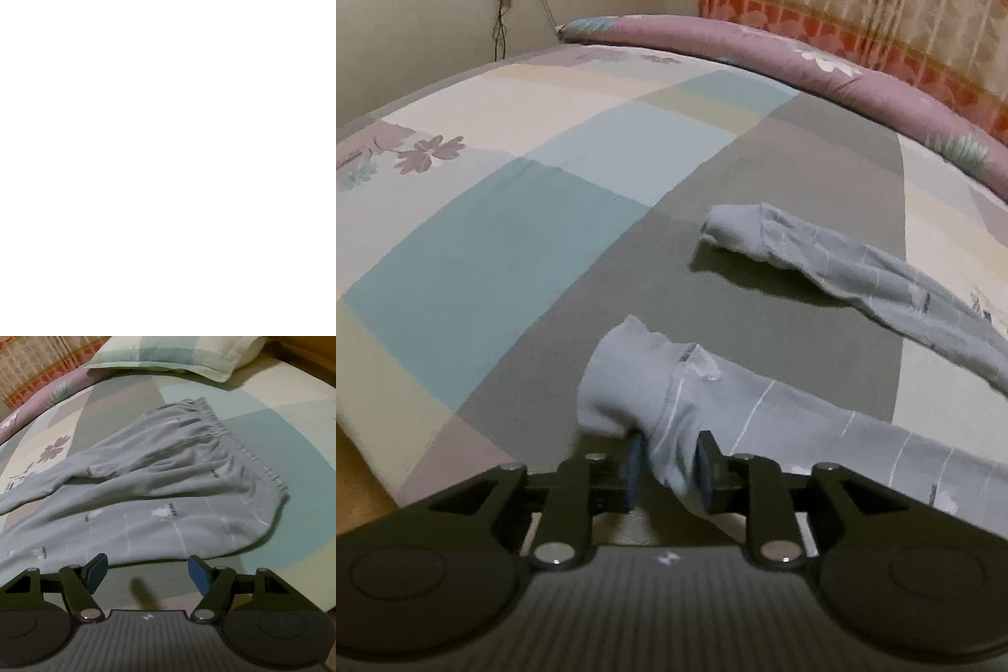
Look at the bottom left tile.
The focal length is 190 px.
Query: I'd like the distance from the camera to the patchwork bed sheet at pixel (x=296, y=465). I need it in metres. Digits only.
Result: 0.203
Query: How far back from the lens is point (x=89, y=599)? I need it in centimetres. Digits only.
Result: 6.2
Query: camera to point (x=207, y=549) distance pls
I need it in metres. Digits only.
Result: 0.180
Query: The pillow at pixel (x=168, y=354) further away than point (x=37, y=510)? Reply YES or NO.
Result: YES.
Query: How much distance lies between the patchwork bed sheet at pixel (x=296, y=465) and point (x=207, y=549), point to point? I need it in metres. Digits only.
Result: 0.160
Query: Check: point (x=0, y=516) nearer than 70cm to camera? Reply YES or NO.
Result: YES.
